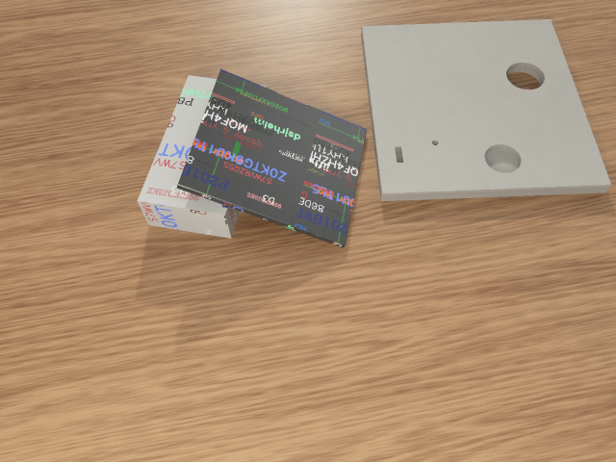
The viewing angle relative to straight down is 31 deg.
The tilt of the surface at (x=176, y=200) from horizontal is 0 deg.
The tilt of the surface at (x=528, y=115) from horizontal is 0 deg.
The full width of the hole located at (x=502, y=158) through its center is 27 millimetres.
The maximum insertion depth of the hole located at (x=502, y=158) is 7 millimetres.
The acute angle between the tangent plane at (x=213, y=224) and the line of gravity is 0 deg.
